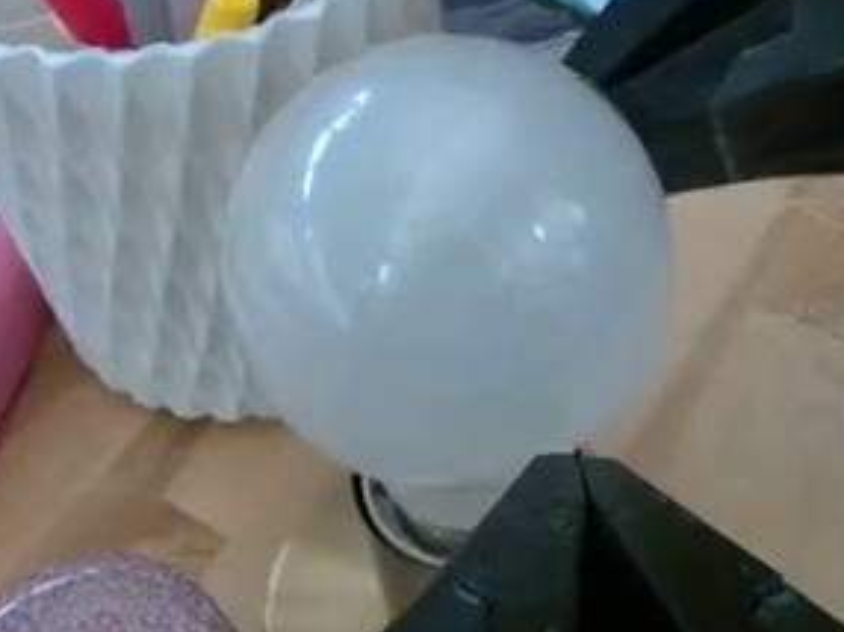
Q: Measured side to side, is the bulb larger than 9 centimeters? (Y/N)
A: N
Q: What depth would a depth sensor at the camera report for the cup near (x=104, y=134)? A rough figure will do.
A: 18 centimeters
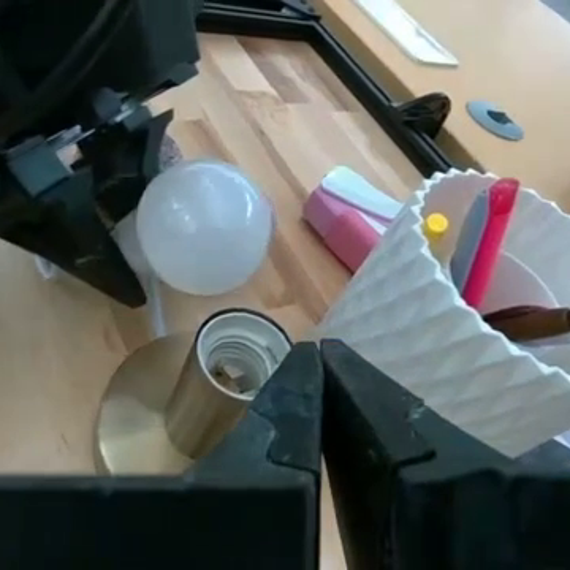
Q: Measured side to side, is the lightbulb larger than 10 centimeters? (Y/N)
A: N
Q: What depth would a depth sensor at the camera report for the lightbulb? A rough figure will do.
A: 20 centimeters
